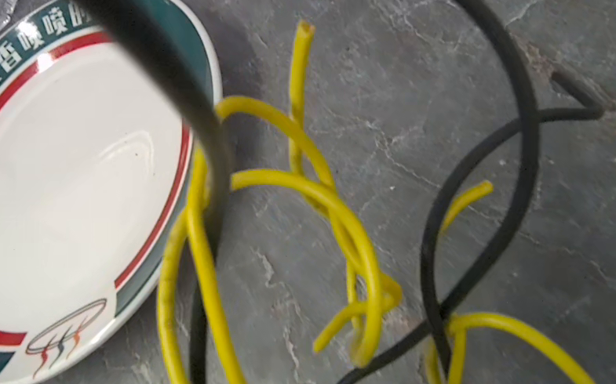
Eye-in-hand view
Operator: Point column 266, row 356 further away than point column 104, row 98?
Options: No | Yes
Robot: No
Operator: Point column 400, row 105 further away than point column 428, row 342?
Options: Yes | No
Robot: Yes
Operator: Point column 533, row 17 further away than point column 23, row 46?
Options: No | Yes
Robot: No
